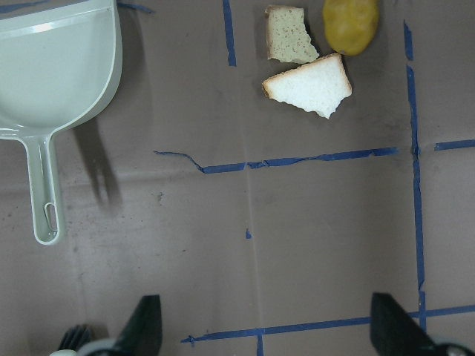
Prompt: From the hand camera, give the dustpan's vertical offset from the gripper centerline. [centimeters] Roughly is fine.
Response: up by 19

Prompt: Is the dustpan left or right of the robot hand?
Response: left

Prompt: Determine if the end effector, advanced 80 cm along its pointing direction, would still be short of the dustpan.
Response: No.

